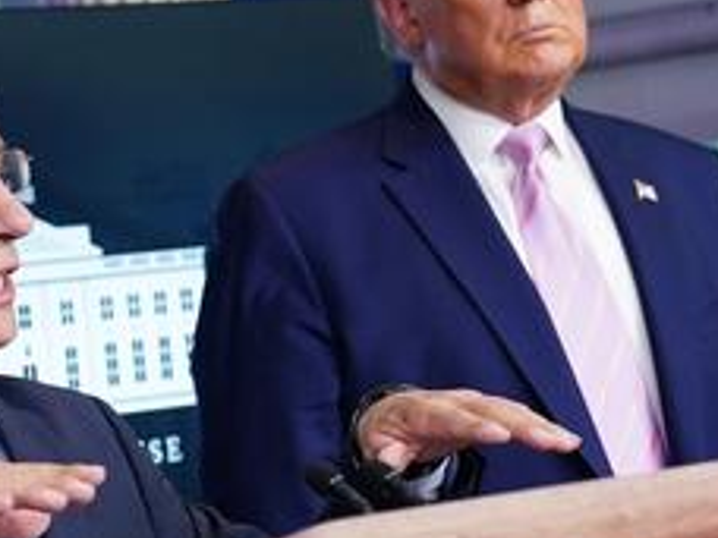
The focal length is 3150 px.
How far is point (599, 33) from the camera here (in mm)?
8770

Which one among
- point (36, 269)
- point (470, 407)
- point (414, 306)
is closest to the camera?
point (470, 407)

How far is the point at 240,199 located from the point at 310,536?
1.52m

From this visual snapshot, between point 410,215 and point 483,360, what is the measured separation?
0.15 meters

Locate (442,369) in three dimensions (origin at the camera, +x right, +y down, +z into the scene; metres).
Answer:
(0.07, 0.08, 2.62)

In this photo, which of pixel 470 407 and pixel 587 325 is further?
pixel 587 325

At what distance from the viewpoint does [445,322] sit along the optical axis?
2633 mm

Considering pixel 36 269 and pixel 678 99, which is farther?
pixel 678 99

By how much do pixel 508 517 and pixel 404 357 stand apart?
4.46ft

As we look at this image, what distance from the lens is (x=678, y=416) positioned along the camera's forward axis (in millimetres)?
2587

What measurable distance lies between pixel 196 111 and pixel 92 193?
0.25m

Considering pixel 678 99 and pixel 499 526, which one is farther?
pixel 678 99

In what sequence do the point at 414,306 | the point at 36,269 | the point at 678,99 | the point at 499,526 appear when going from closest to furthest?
1. the point at 499,526
2. the point at 414,306
3. the point at 36,269
4. the point at 678,99

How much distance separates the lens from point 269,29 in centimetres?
481

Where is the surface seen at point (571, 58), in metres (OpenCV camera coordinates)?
(0.18, -0.18, 2.70)

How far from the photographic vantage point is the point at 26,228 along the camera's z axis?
2.00m

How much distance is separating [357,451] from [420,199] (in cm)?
82

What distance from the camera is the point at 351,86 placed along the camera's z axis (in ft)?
16.1

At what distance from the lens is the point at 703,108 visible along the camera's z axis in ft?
28.3

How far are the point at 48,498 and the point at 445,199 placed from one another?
50.0 inches

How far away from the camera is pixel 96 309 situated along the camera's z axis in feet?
14.6

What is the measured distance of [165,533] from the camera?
2068 millimetres

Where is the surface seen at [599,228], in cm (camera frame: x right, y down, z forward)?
(21, -4, 271)
